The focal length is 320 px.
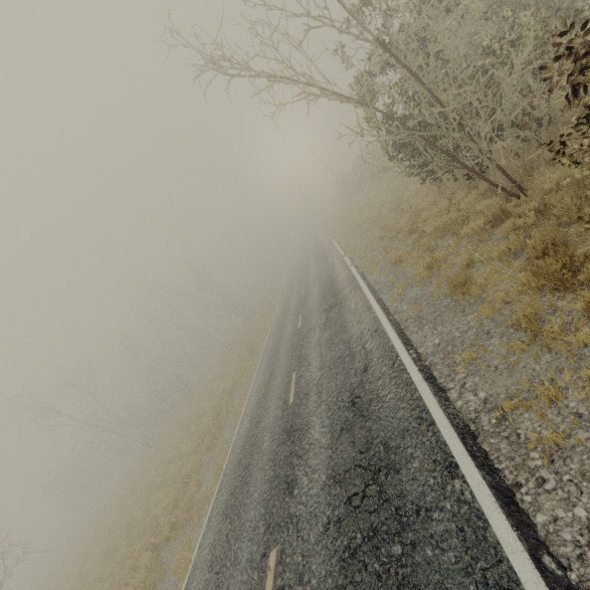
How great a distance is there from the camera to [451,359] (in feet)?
17.9

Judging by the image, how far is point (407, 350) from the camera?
651 centimetres

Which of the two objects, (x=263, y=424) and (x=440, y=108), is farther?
(x=263, y=424)

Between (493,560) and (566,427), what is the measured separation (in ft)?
5.06

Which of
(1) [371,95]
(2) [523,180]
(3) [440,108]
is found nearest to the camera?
(3) [440,108]

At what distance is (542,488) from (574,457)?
0.44 metres

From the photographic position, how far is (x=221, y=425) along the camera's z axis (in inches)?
598

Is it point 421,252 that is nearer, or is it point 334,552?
point 334,552

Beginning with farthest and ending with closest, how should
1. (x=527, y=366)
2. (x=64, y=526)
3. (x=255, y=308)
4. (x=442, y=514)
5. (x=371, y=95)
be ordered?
(x=64, y=526) → (x=255, y=308) → (x=371, y=95) → (x=527, y=366) → (x=442, y=514)

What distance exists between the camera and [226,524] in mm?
7549

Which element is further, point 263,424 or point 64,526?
point 64,526

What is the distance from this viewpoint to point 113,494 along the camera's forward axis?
28580mm

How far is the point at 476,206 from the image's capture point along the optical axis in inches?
301

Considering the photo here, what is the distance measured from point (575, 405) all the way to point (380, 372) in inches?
139

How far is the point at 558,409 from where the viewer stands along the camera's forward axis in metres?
3.49

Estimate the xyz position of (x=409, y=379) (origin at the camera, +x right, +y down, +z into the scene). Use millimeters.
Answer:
(2098, 1547, 5757)

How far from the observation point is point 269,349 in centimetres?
1748

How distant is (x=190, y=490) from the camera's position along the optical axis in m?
12.5

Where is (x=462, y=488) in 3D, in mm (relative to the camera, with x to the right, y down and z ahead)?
(1928, 2223, 3607)

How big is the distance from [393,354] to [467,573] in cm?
406
